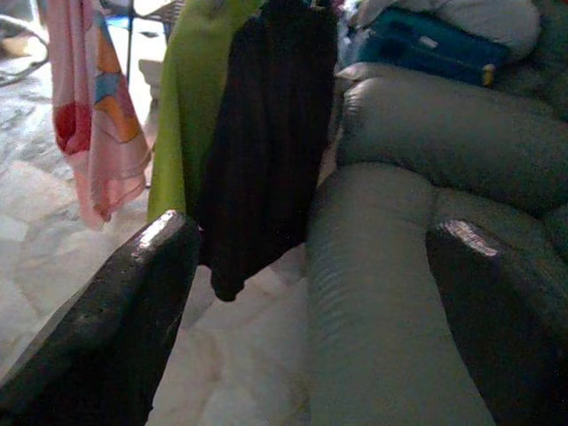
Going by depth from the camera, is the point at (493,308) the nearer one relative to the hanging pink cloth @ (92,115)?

Yes

